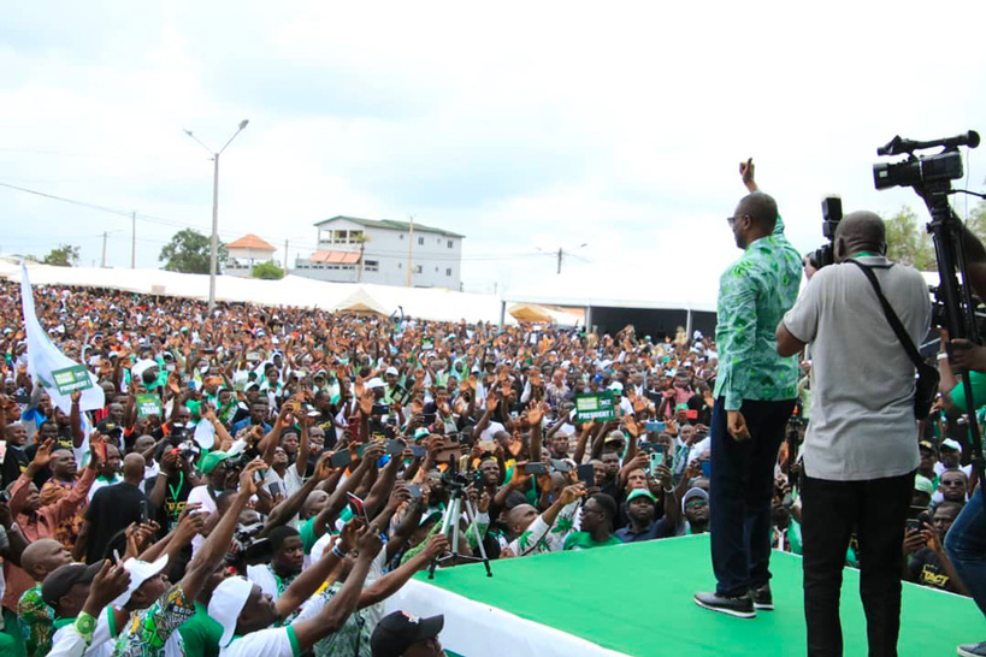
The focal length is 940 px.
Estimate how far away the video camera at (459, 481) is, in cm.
457.8
